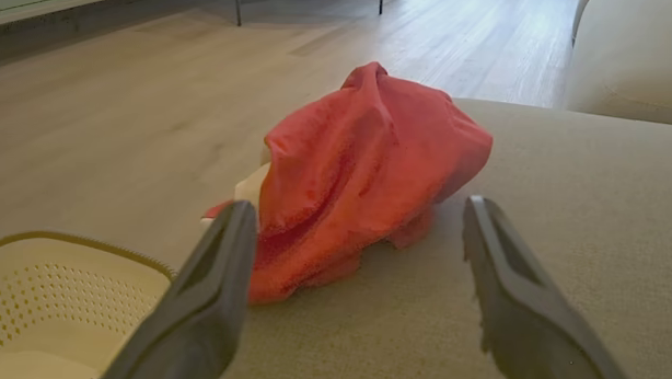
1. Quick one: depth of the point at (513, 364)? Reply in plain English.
The photo places the point at (513, 364) at a depth of 9.1 centimetres.
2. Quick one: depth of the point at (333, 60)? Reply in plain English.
The photo places the point at (333, 60) at a depth of 186.7 centimetres.
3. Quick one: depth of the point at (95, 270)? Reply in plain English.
The photo places the point at (95, 270) at a depth of 74.8 centimetres.
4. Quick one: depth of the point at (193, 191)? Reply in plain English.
The photo places the point at (193, 191) at a depth of 114.6 centimetres.
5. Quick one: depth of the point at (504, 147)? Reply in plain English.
The photo places the point at (504, 147) at a depth of 47.8 centimetres.
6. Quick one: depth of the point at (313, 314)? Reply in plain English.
The photo places the point at (313, 314) at a depth of 31.6 centimetres.
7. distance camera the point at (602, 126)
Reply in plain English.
The point at (602, 126) is at a depth of 51.5 centimetres.
